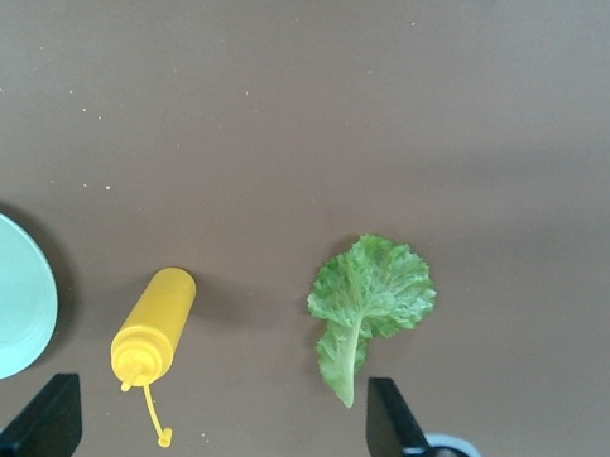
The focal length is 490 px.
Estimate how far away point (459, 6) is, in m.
0.428
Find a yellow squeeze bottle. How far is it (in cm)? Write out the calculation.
Pixel: (147, 340)
Opposite edges: (111, 347), (172, 357)
Apparent size = √((172 − 111)² + (357 − 347)²) = 62 px
Real size ≈ 4.6 cm
Distance from the camera = focal length × real size / apparent size = 490 × 4.6 / 62 = 36.4 cm
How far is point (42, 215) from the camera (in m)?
0.488
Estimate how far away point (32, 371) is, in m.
0.533
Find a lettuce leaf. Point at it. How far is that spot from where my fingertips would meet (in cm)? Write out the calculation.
Where the fingertips would meet: at (229, 388), depth ≈ 16.4 cm
Lettuce leaf: at (374, 290), depth ≈ 47.8 cm
Ahead = object depth − fingertip depth = 47.8 − 16.4 = 31.4 cm
Right of the fingertips ≈ 12.2 cm
Down from the fingertips ≈ 1.9 cm
Straight-line distance = √(ahead² + right² + down²) = √(31.4² + 12.2² + 1.9²) = 33.7 cm
